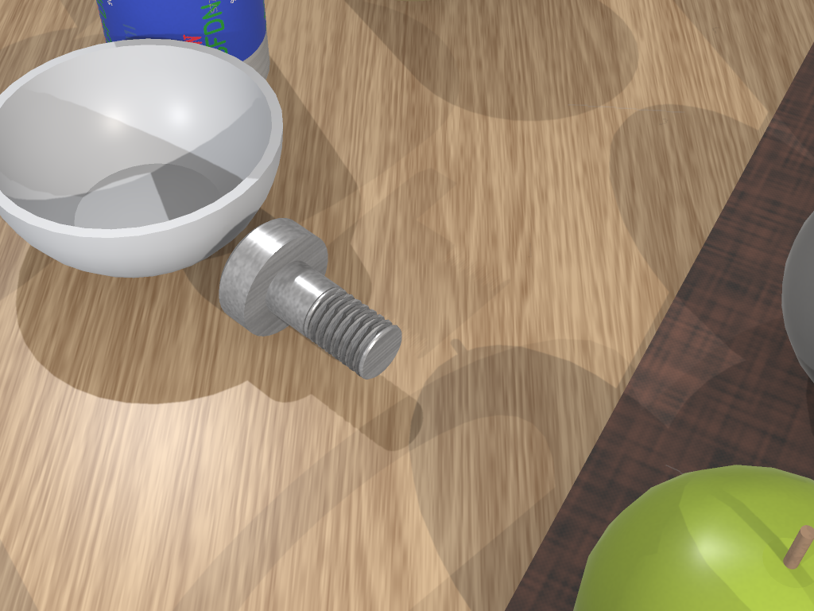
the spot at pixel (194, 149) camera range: 33.3 cm.
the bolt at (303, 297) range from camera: 27.5 cm.
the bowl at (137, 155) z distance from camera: 33.3 cm.
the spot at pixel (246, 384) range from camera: 28.5 cm.
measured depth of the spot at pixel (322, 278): 28.0 cm.
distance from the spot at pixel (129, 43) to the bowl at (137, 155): 3.3 cm.
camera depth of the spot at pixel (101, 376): 28.6 cm.
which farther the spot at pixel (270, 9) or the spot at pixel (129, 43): The spot at pixel (270, 9).
